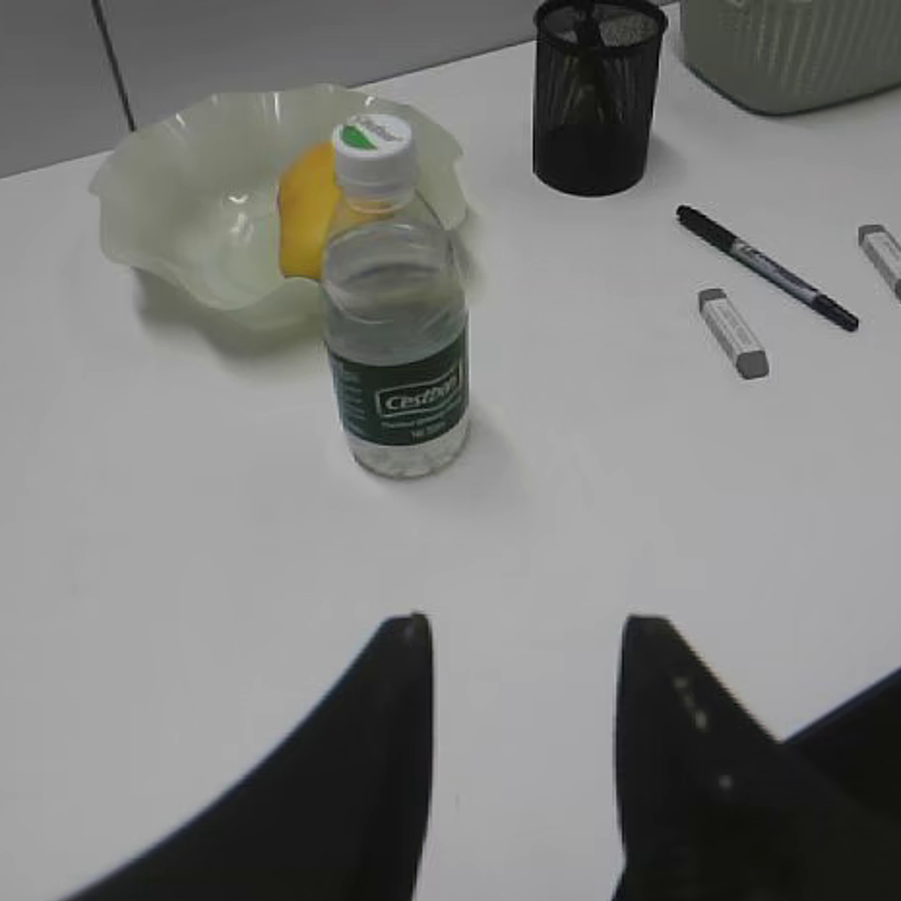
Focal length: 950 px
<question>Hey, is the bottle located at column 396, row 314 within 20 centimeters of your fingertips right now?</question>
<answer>No</answer>
